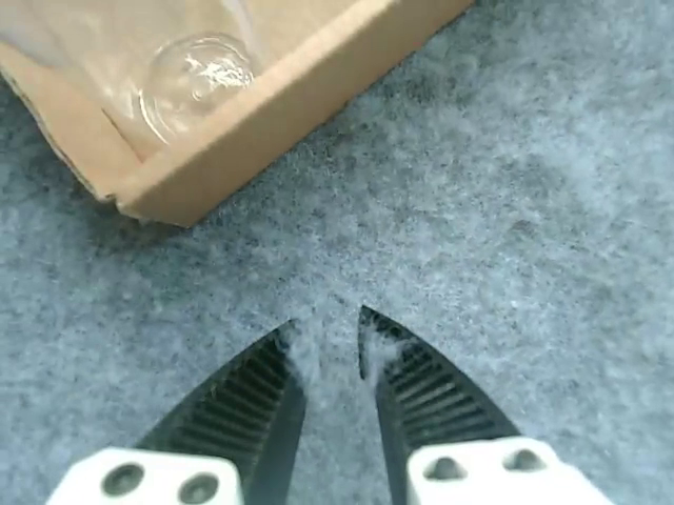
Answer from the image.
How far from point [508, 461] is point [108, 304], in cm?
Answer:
Approximately 11.2 centimetres
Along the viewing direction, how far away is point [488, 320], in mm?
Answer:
Approximately 132 millimetres
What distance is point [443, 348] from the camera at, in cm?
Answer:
Approximately 13.2 centimetres
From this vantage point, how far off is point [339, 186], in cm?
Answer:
Approximately 13.6 centimetres
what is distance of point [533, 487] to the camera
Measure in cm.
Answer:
Approximately 7.2 centimetres
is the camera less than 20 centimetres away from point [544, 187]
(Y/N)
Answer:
Y
